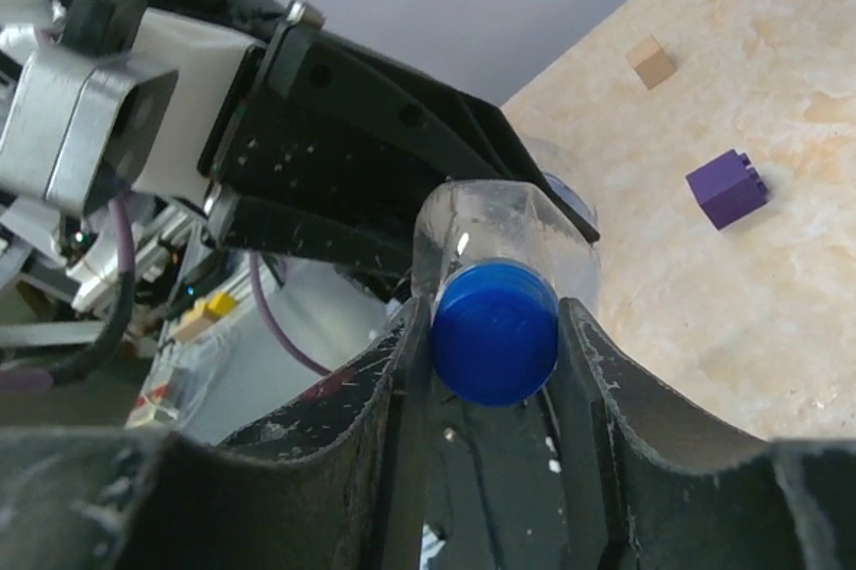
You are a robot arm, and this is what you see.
Suppose you list the objects from nearest to farthest relative to the camera. Is the purple cube near (726, 185) listed later than the blue cap near (496, 316)?
yes
With y pointing up, when moving the mouse from the purple cube near (726, 185) to the blue cap near (496, 316), is the vertical offset negative or positive?
negative
For a loop over y counting down from height-1 in top-left-origin pixel coordinates, which is reached first, the purple cube near (726, 185) or the blue cap near (496, 316)?
the blue cap
If the photo were cut along a vertical line running between the blue cap near (496, 316) and the purple cube near (726, 185), which piece would hold the purple cube near (726, 185), the right or left one?
right
Approaching the blue cap near (496, 316) to sweep it apart from the purple cube near (726, 185): come at it from the left or right, in camera terms?
right
